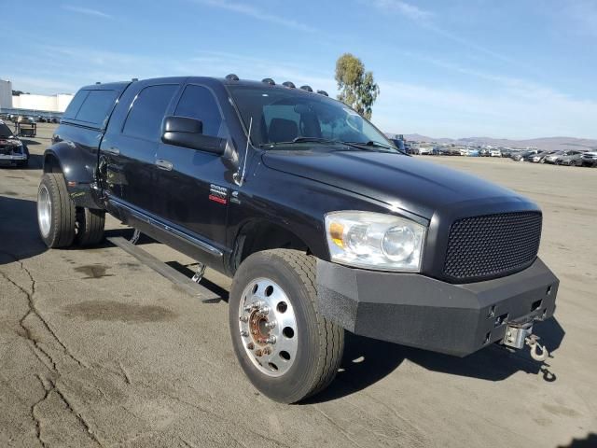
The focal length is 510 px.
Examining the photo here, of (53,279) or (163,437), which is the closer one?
(163,437)

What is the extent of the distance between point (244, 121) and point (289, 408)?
75.7 inches

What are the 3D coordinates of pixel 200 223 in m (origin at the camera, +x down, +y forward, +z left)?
(0.00, 3.75, 0.73)

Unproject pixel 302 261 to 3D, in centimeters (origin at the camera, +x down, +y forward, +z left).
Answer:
(21, 285, -2)

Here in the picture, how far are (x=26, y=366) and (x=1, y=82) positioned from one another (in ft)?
224

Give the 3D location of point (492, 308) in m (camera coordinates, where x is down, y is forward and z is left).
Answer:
(0.43, 2.60, -0.99)

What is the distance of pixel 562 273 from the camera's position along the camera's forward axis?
6516 mm

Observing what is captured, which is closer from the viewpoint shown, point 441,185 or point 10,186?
point 441,185

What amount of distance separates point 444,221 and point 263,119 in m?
1.66

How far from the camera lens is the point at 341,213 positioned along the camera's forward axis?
2676 millimetres

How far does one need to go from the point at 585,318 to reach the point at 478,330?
3.05 meters

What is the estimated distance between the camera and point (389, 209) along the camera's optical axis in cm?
260

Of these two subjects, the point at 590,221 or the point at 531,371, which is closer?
the point at 531,371

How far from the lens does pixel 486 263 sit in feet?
9.29

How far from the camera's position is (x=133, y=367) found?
3.31m

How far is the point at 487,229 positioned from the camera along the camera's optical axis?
9.20 feet

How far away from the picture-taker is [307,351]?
8.91ft

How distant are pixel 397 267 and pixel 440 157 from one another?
190 feet

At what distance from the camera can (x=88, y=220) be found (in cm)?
586

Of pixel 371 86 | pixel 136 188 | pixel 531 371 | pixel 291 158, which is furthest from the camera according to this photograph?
pixel 371 86

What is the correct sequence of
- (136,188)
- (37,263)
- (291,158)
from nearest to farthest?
(291,158), (136,188), (37,263)

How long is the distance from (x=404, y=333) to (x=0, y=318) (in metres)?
3.14

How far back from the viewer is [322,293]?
2.62 metres
